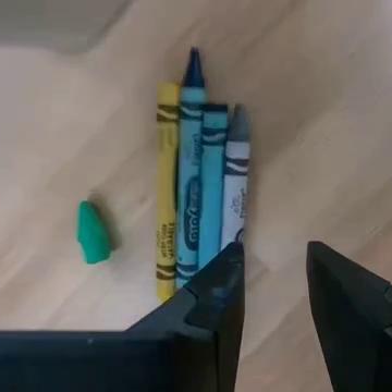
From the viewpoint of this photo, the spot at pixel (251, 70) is 0.12 m away.
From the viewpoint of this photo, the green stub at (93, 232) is 0.14 m away.
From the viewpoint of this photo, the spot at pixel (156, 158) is 0.13 m away.
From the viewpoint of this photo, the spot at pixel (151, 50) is 0.12 m away.
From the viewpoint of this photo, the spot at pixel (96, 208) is 0.14 m away.
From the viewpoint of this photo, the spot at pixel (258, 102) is 0.12 m away.
